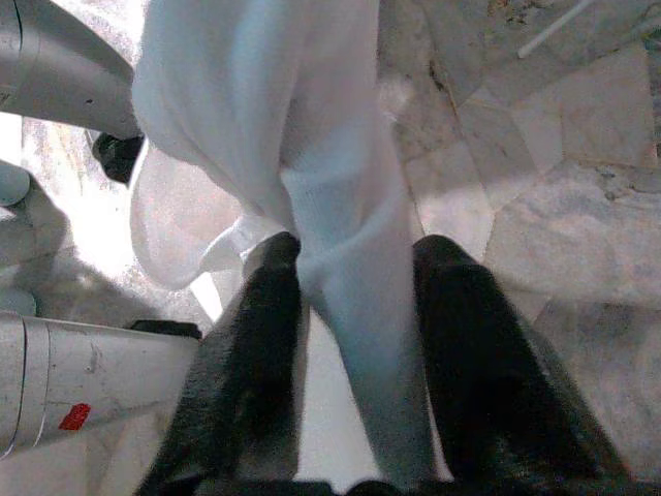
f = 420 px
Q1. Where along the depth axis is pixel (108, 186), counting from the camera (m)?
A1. 0.807 m

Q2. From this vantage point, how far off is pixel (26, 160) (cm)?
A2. 82.8 cm

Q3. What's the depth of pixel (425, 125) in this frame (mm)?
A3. 860 mm

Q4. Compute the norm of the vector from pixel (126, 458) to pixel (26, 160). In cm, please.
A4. 60.2 cm

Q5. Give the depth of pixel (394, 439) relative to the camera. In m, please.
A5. 0.073 m

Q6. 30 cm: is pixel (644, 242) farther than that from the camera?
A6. Yes

